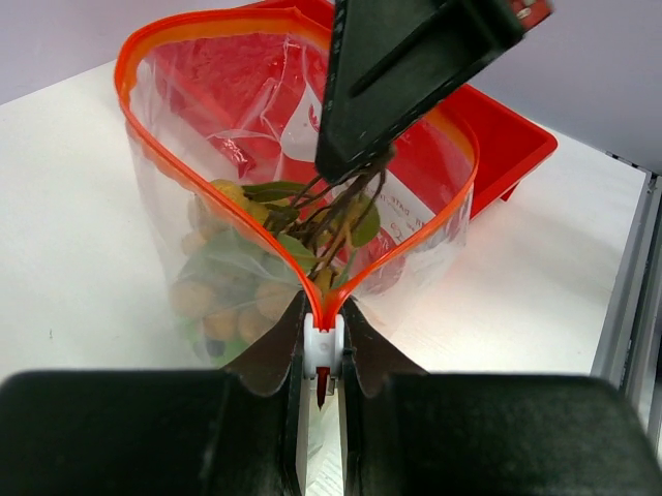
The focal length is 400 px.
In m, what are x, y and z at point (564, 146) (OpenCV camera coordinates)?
(0.335, -0.153, 0.578)

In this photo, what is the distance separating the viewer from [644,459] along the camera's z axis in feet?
0.099

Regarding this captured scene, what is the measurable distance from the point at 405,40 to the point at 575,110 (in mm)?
635

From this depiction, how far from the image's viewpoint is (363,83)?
14.9cm

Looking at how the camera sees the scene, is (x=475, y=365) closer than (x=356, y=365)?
No

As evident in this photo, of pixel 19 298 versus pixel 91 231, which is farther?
pixel 91 231

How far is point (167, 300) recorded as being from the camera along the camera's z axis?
356 mm

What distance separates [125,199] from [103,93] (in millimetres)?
198

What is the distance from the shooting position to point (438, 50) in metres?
0.138

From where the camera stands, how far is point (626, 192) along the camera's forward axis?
53.0cm

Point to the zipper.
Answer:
(128, 54)

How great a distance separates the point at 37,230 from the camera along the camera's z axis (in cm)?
38.2

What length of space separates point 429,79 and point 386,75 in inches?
0.62

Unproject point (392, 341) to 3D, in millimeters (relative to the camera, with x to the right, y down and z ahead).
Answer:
(53, 80, 358)

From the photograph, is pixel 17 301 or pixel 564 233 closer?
pixel 17 301

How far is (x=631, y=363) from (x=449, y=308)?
0.594ft

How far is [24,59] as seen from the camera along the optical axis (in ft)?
1.556

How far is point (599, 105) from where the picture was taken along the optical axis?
2.021 feet
